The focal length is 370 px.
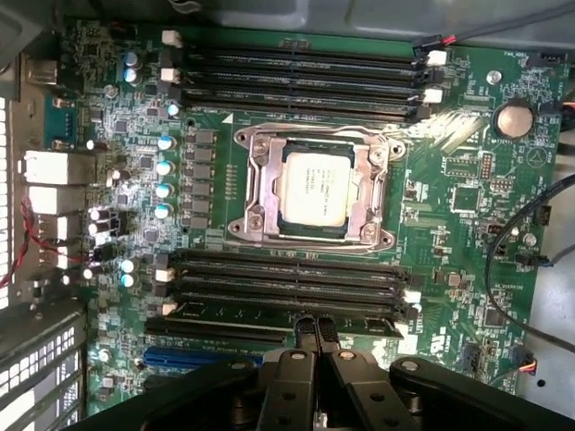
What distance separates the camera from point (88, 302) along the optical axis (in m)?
0.24

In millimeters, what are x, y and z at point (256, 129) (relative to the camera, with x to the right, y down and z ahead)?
(-19, -52, 221)

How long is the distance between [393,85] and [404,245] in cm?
9.7

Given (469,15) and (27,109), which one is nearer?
(469,15)

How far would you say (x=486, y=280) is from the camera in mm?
211

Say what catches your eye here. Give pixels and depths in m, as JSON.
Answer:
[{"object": "ram", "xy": [229, 323], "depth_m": 0.203}]

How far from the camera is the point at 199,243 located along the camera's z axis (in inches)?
9.10

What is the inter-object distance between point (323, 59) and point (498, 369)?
22.4cm

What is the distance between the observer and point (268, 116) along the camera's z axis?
0.728ft

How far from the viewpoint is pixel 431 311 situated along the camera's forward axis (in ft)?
0.75

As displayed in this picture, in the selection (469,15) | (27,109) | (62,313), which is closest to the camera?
(469,15)

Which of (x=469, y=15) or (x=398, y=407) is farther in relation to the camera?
(x=469, y=15)

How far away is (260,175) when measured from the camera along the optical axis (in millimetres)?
220

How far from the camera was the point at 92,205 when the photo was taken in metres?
0.23

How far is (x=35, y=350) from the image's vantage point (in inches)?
7.57

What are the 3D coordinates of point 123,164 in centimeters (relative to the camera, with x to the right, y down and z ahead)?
(-10.3, -3.2, 22.8)

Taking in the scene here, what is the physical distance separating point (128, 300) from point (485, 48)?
0.27m

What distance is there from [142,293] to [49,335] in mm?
54
